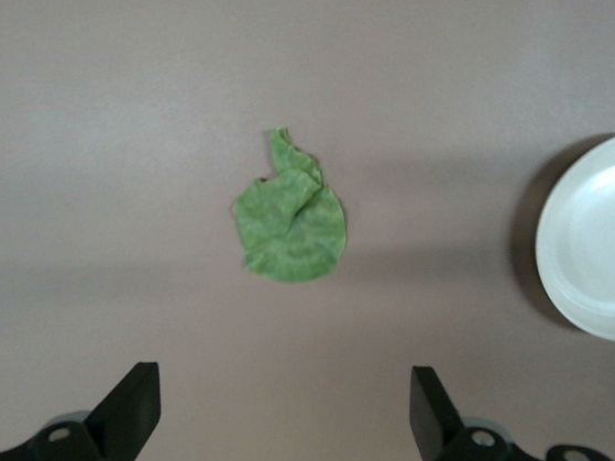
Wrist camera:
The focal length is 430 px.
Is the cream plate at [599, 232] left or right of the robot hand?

right

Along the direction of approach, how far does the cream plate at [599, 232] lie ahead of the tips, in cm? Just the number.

24.1

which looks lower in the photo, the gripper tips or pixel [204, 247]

the gripper tips

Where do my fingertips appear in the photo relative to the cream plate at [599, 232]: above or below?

below

